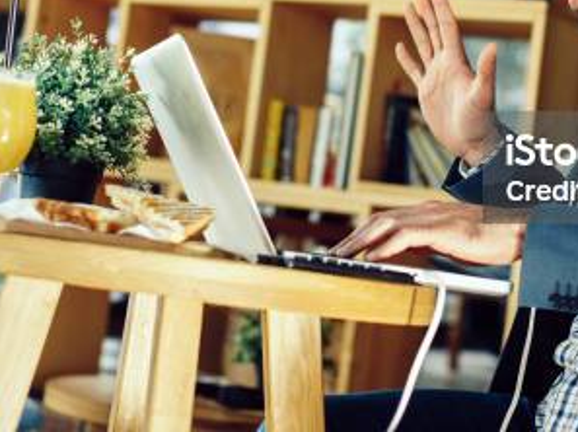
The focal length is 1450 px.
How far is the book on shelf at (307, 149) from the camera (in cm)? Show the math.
Edge pixels: (309, 106), (302, 183)
True size ≈ 20.7 cm
Size in pixels = √((309 - 302)² + (183 - 106)²) = 77 px
Depth = focal length · true size / size in pixels = 1450 · 20.7 / 77 = 389.8 cm
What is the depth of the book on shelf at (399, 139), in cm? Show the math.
Edge pixels: (402, 93), (392, 183)
True size ≈ 23.3 cm
Size in pixels = √((402 - 392)² + (183 - 93)²) = 91 px
Depth = focal length · true size / size in pixels = 1450 · 23.3 / 91 = 371.3 cm
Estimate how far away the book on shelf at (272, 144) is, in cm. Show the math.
Edge pixels: (277, 99), (267, 179)
True size ≈ 21.6 cm
Size in pixels = √((277 - 267)² + (179 - 99)²) = 81 px
Depth = focal length · true size / size in pixels = 1450 · 21.6 / 81 = 386.7 cm
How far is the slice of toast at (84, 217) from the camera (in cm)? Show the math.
Edge pixels: (35, 205), (133, 225)
True size ≈ 9.5 cm
Size in pixels = √((133 - 35)² + (225 - 205)²) = 100 px
Depth = focal length · true size / size in pixels = 1450 · 9.5 / 100 = 137.8 cm
